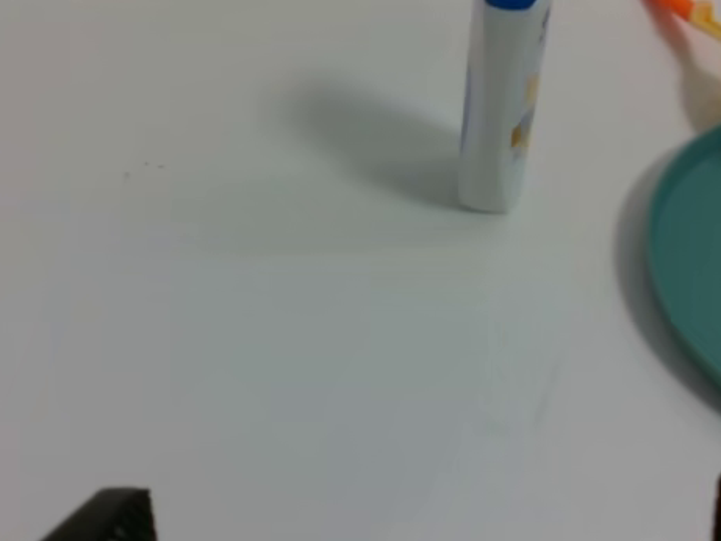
Operator: what is distance of the point at 504,71 to the camera
[centimeters] Number only.
Robot: 40.2
Operator: Next, the distance between the spot at 440,60 and the spot at 55,36. [centimeters] Number only.
Robot: 22.2
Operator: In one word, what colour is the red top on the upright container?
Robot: Blue
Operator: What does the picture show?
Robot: A white surface with a white cylindrical container with a blue top, part of a round teal object, and an orange and yellow item at the top right corner.
Operator: For this image, determine the depth of the spot at 563,502. [centimeters] Number only.
Robot: 36.1
Operator: I'd like to know the distance between the spot at 157,343 and the point at 504,71. [centimeters] Number only.
Robot: 18.7
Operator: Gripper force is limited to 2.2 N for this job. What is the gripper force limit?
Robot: 2.2 N
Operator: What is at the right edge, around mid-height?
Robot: A round teal dish-like object
